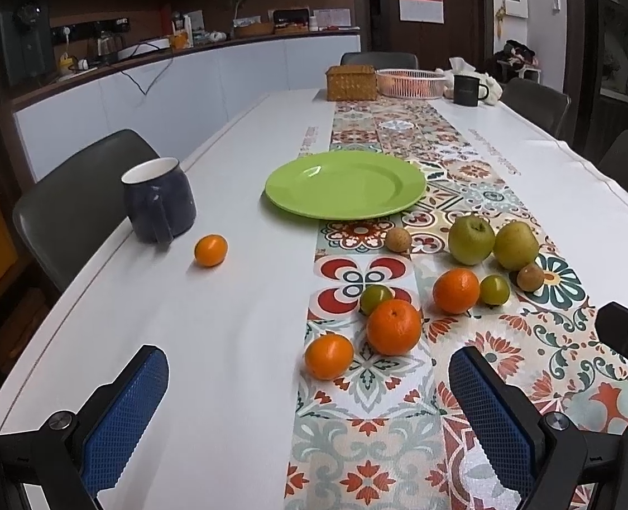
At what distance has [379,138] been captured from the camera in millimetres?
672

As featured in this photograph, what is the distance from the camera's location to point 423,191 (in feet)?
1.363

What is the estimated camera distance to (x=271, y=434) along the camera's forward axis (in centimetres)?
20.3

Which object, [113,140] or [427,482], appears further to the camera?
[113,140]

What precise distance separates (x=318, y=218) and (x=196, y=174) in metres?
0.288

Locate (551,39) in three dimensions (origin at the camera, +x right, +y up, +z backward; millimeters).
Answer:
(1497, 1342, -1438)

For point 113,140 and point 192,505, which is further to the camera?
point 113,140

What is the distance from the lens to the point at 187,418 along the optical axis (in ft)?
0.699

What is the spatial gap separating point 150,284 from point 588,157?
7.639ft

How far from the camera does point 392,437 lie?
0.195 meters

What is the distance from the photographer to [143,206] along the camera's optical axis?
0.361m

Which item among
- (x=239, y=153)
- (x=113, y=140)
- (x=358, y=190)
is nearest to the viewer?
(x=358, y=190)

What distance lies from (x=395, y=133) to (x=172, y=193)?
1.647ft

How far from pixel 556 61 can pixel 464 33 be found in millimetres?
777

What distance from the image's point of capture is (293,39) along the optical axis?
69.64 inches

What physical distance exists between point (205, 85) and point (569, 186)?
71.68 inches

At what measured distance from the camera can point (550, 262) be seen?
1.040 feet

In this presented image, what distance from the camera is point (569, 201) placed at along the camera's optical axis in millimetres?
428

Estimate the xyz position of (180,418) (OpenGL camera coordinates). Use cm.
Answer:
(-9.5, -11.7, -21.3)

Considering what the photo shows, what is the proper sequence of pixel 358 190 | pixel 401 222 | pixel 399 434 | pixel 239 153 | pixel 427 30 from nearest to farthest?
pixel 399 434 < pixel 401 222 < pixel 358 190 < pixel 239 153 < pixel 427 30

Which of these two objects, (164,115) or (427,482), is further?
(164,115)

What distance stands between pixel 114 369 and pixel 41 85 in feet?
4.577

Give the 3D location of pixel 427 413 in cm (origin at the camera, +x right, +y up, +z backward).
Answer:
(7.7, -10.7, -20.6)
